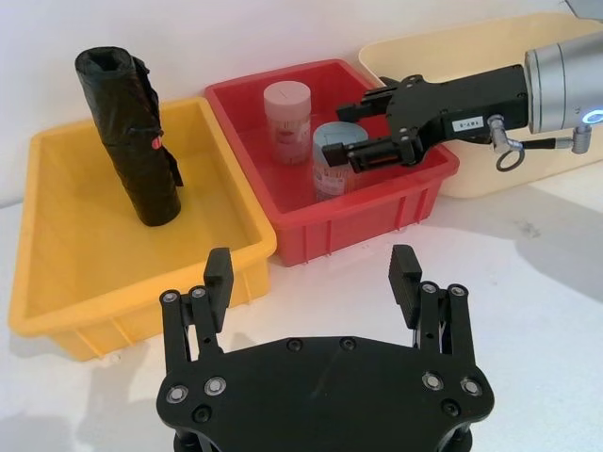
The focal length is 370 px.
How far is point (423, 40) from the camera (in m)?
0.52
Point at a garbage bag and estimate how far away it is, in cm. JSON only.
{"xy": [122, 99], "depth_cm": 27.8}
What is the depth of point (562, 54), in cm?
22.4
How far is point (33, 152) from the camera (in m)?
0.36
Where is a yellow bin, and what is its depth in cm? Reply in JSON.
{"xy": [92, 272], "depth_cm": 34.3}
